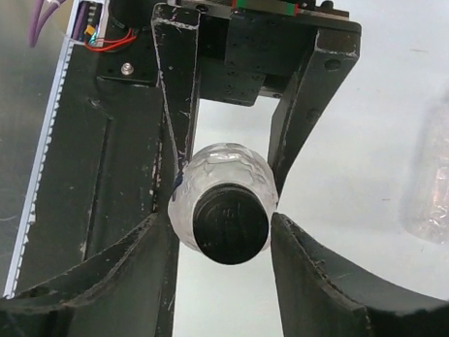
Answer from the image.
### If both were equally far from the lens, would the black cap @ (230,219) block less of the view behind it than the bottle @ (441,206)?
yes

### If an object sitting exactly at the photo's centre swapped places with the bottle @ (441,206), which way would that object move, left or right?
right

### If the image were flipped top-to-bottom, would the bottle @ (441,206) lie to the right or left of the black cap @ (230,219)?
right

